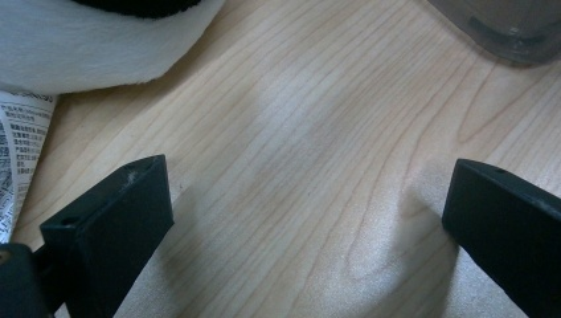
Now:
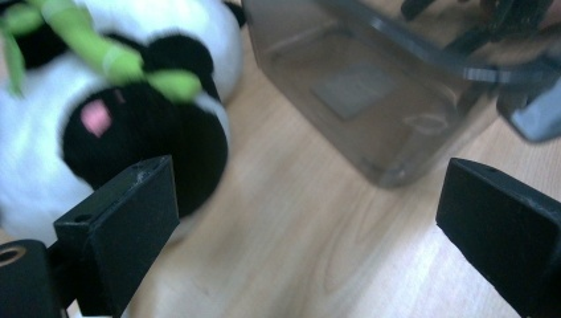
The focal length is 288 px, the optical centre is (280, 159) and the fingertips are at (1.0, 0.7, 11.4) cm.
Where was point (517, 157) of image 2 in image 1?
out of view
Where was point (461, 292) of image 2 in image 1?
out of view
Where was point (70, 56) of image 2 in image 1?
out of view
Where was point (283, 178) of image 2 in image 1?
[330, 36]
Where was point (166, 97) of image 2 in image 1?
out of view
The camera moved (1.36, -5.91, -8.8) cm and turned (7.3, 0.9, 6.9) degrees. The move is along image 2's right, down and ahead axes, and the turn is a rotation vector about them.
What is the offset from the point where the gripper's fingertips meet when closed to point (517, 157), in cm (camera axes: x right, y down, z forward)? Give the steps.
In image 1: out of view, so can't triangulate
Depth ≈ 23.0 cm
Right of the camera ≈ 19.2 cm
Down from the camera ≈ -0.2 cm
Offset = (right, down, depth) − fingertips = (19.2, -0.2, 23.0) − (1.0, 0.7, 11.4) = (18.2, -0.9, 11.6) cm
Between the fingers? no
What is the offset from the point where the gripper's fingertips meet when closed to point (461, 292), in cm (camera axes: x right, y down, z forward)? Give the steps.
In image 1: out of view, so can't triangulate
Depth ≈ 18.1 cm
Right of the camera = (x − centre x) × depth ÷ focal length = (461 − 280) × 18.1 ÷ 288 = 11.4 cm
Down from the camera = (y − centre y) × depth ÷ focal length = (292 − 159) × 18.1 ÷ 288 = 8.4 cm
Offset = (right, down, depth) − fingertips = (11.4, 8.4, 18.1) − (1.0, 0.7, 11.4) = (10.4, 7.7, 6.7) cm
Between the fingers? no
